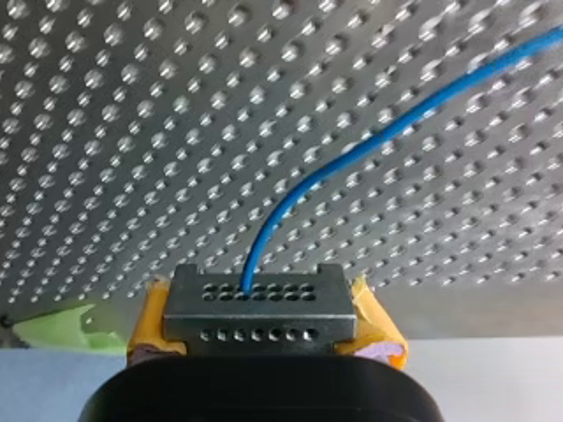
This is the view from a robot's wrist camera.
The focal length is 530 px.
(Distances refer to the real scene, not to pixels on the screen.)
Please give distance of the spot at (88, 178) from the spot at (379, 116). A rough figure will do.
Just about 7 in.

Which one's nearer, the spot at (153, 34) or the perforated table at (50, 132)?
The spot at (153, 34), I think.

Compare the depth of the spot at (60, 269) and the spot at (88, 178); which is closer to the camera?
The spot at (88, 178) is closer to the camera.

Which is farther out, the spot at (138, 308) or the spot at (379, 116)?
The spot at (138, 308) is further away.

